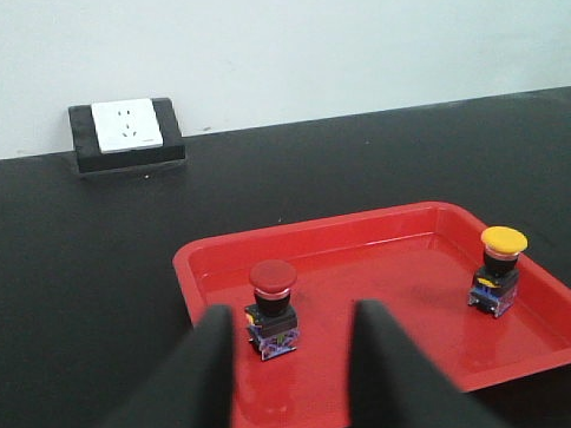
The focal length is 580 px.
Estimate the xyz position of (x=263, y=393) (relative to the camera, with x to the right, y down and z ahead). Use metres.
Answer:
(-0.016, 0.138, 0.455)

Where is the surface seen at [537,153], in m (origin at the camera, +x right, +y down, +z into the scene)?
(0.384, -0.092, 0.885)

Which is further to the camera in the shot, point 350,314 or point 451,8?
point 451,8

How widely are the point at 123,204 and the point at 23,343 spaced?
256 mm

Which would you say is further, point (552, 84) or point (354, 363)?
point (552, 84)

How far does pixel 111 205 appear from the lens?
2.391 ft

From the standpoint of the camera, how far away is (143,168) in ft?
2.707

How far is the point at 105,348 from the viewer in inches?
19.76

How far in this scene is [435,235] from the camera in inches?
26.13

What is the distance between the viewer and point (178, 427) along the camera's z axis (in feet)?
0.245

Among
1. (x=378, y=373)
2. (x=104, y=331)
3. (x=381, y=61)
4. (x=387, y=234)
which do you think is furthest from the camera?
(x=381, y=61)

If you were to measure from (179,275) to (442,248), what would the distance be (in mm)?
290

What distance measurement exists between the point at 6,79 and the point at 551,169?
2.533 ft

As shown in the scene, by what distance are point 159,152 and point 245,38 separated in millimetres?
228

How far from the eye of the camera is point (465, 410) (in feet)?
0.261

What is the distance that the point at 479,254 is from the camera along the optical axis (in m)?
0.612

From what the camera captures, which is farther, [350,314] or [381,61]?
[381,61]

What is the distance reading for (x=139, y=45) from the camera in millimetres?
844

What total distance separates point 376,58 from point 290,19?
180mm

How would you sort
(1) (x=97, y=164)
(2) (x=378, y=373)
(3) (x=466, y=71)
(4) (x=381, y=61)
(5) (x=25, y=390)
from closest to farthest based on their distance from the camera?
(2) (x=378, y=373) < (5) (x=25, y=390) < (1) (x=97, y=164) < (4) (x=381, y=61) < (3) (x=466, y=71)

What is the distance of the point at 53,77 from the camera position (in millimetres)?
821

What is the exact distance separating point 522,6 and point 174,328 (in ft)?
2.977

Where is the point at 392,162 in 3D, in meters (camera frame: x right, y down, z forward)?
(0.157, -0.076, 0.851)
